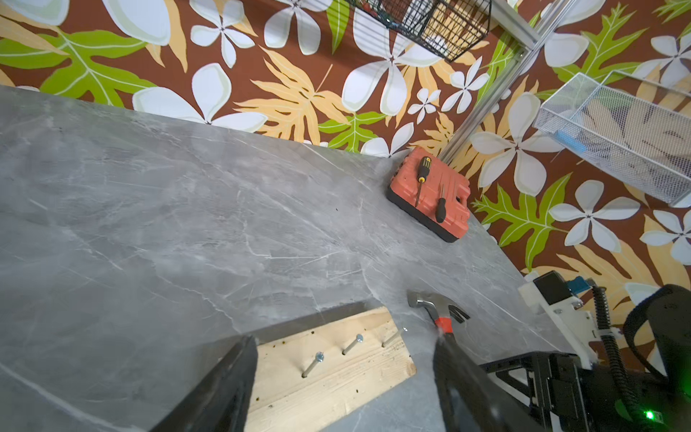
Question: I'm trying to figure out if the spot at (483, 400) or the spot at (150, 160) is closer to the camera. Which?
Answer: spot at (483, 400)

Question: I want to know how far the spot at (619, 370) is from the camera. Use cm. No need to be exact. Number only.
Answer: 22

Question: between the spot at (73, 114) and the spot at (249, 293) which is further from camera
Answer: spot at (73, 114)

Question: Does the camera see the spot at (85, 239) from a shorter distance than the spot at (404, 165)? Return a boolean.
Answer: True

